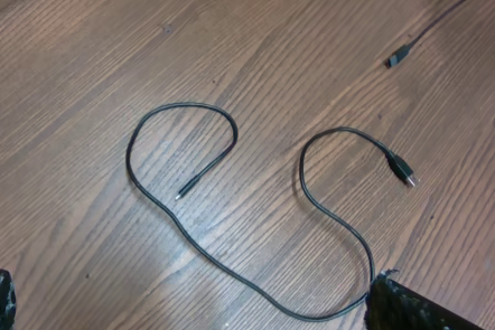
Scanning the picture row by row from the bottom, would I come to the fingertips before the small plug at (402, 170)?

yes

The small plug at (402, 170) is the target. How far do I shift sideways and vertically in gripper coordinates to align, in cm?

right by 25.1 cm, down by 12.9 cm

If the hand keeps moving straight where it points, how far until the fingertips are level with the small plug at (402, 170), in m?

roughly 0.322 m

